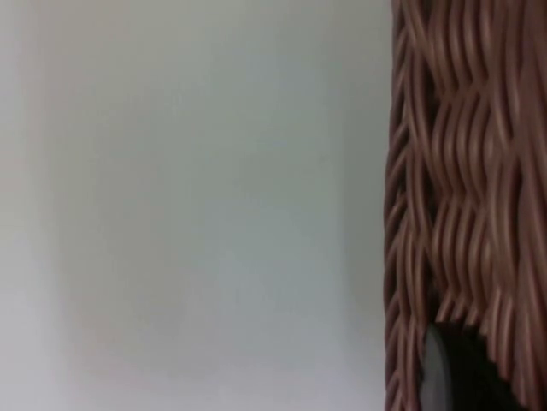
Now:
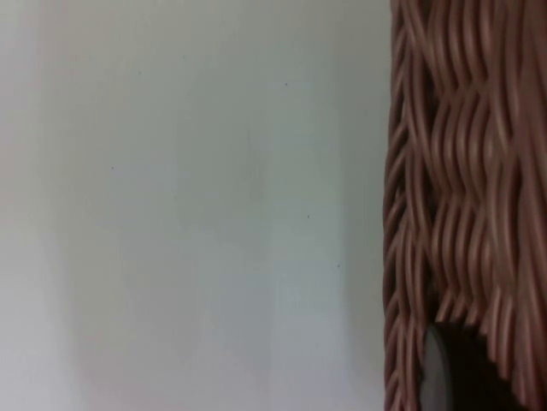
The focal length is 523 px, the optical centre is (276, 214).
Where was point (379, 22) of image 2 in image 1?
[354, 190]
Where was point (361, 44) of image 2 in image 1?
[338, 209]
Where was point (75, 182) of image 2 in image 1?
[74, 356]
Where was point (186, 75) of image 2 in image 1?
[179, 252]
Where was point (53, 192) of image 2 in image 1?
[53, 367]
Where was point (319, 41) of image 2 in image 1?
[299, 211]
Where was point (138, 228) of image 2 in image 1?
[128, 392]
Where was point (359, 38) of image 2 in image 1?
[336, 204]
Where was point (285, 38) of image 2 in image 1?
[268, 211]
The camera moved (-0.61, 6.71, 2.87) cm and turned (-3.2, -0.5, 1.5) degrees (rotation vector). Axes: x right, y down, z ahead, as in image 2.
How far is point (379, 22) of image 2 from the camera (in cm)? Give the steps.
Match in image 1: (354, 190)
Lens distortion: small
With the camera's turn undone = (354, 190) rotated by (3.2, 0.5, -1.5) degrees = (358, 158)
Shift in y = 158 - 22 = 136 px
Pixels from centre = 158 - 214 = -56 px
Depth = (focal length · move down - pixels from centre · move ahead) / shift = (523 · 6.71 - (-56) · 2.87) / 136 = (3509.33 - (-160.72)) / 136 = 3670.05 / 136 = 27.0 cm
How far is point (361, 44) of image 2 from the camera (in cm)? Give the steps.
Match in image 1: (338, 209)
Lens distortion: small
With the camera's turn undone = (338, 209) rotated by (3.2, 0.5, -1.5) degrees = (342, 178)
Shift in y = 178 - 44 = 134 px
Pixels from centre = 178 - 214 = -36 px
Depth = (focal length · move down - pixels from centre · move ahead) / shift = (523 · 6.71 - (-36) · 2.87) / 134 = (3509.33 - (-103.32)) / 134 = 3612.65 / 134 = 27.0 cm
